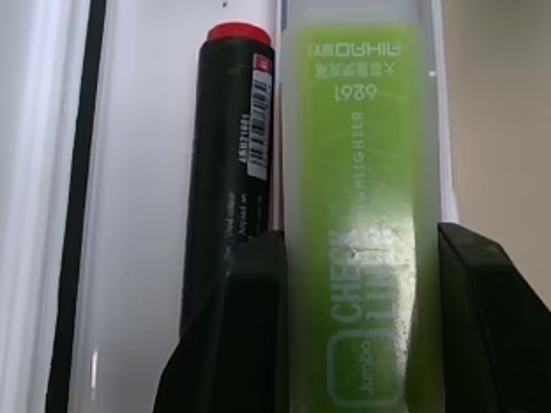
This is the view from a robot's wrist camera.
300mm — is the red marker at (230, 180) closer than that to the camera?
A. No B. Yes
B
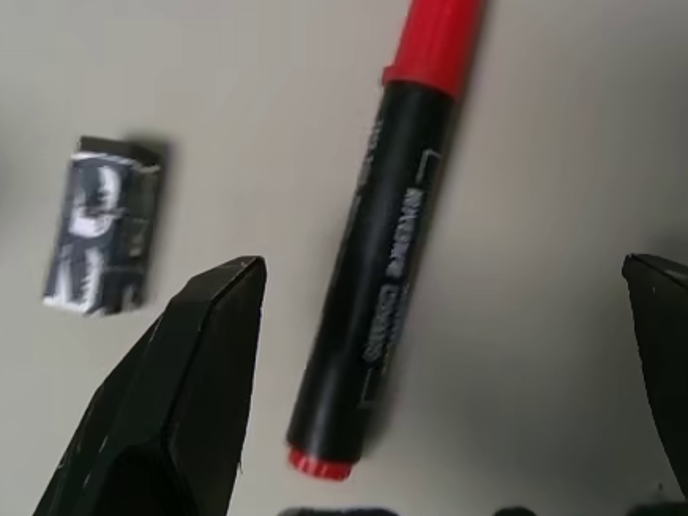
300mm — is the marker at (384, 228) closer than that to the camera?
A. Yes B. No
A
